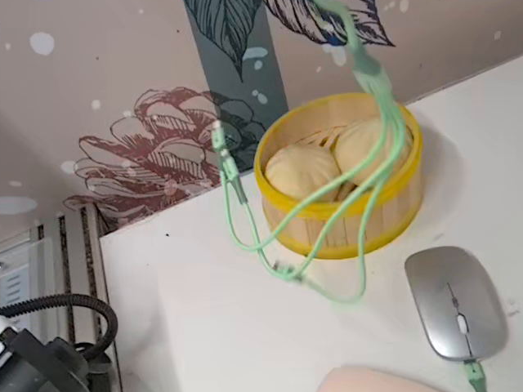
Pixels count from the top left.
Edge to edge, how wide is the silver mouse at (458, 308), in cm? Number only.
6.4
Let me know the length of the silver mouse at (458, 308). (Unit: cm) Number only.
10.4
Which one is more distant from the lens: the yellow basket at (316, 121) or the silver mouse at (458, 308)?
yellow basket
I'd like to know the distance between the yellow basket at (316, 121) and the silver mouse at (458, 308). (Unit: cm) Number only.
23.9
